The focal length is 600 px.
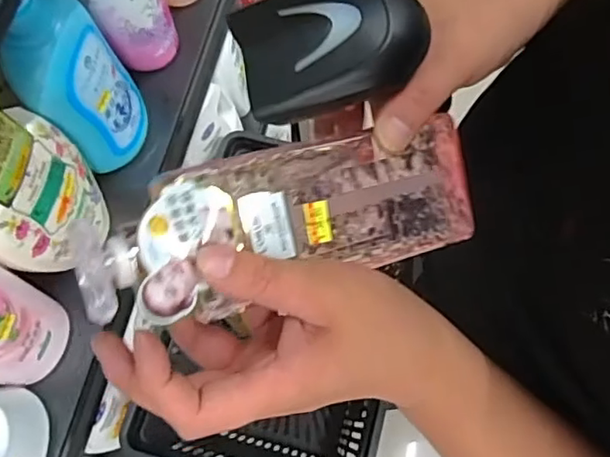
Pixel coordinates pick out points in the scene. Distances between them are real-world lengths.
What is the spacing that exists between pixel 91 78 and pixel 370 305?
37.5 cm

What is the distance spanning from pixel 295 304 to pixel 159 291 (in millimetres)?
62

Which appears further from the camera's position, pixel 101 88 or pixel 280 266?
pixel 101 88

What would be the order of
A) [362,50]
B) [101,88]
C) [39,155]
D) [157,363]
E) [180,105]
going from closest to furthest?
[157,363] < [362,50] < [39,155] < [101,88] < [180,105]

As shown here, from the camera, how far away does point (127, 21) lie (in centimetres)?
58.8

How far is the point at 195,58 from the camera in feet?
2.29

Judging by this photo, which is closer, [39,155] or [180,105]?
[39,155]

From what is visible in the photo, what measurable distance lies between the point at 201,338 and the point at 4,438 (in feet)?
0.97

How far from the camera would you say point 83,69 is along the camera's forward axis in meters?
0.53

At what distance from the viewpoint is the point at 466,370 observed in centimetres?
29.8

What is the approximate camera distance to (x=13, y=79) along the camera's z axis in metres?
0.49

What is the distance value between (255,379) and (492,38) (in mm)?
219

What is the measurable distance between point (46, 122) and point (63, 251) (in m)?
0.12

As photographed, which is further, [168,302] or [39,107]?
[39,107]

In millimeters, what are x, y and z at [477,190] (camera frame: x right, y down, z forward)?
(104, -23, 358)

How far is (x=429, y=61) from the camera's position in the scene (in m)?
0.31

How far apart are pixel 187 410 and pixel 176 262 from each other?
2.62 inches

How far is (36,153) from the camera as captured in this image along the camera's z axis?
0.49 m

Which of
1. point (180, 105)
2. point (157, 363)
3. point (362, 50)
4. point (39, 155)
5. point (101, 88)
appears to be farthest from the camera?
point (180, 105)

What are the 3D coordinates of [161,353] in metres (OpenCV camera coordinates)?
(-0.062, 0.054, 0.263)

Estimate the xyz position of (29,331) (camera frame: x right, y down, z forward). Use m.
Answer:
(-0.239, 0.090, 0.530)

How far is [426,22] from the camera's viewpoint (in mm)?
310

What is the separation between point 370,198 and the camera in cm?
34.3
